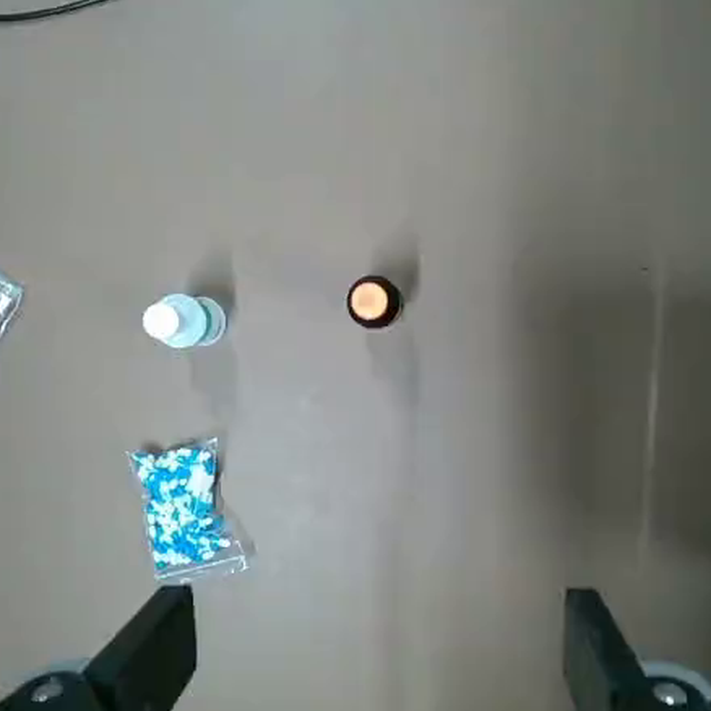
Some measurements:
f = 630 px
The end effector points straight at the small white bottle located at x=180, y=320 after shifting 19.2 cm left and 6.4 cm up.
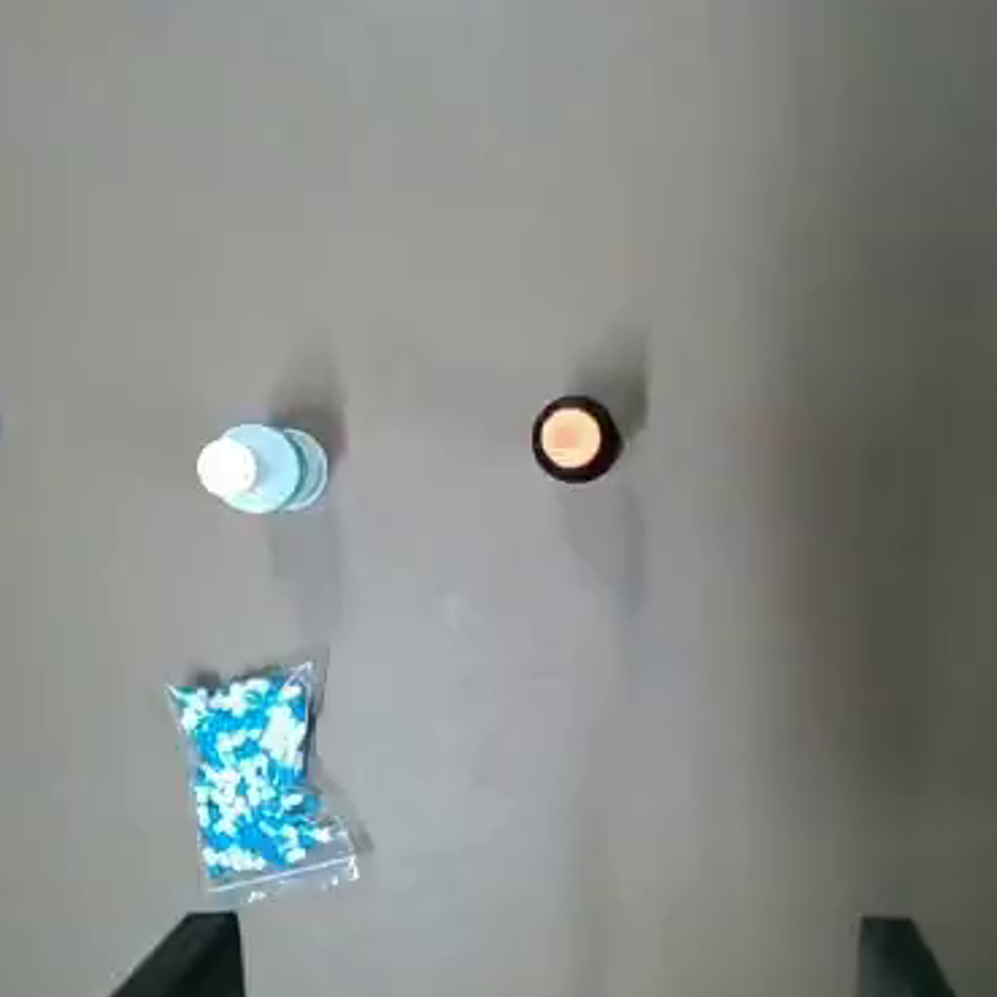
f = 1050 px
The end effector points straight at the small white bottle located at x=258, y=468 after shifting 17.5 cm left and 6.6 cm up.
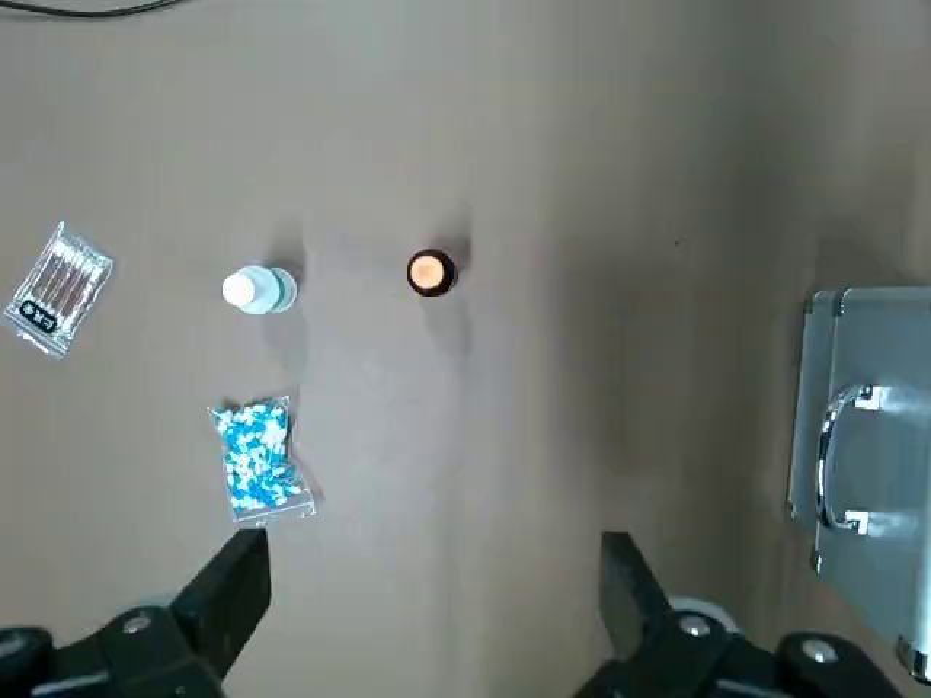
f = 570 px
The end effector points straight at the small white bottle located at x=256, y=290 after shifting 19.1 cm left and 6.6 cm up.
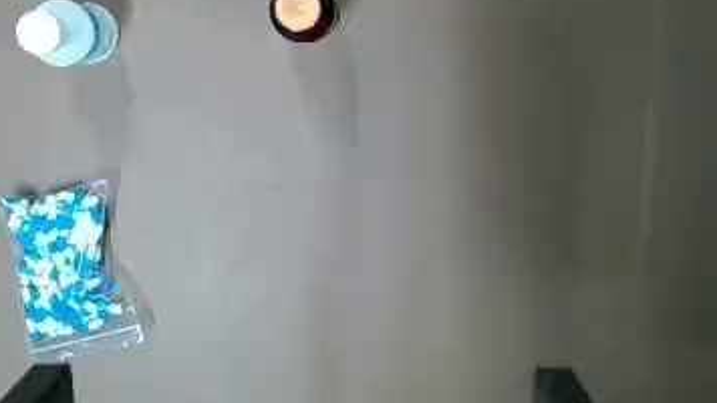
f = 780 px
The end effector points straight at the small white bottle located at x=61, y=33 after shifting 18.9 cm left and 6.6 cm up.
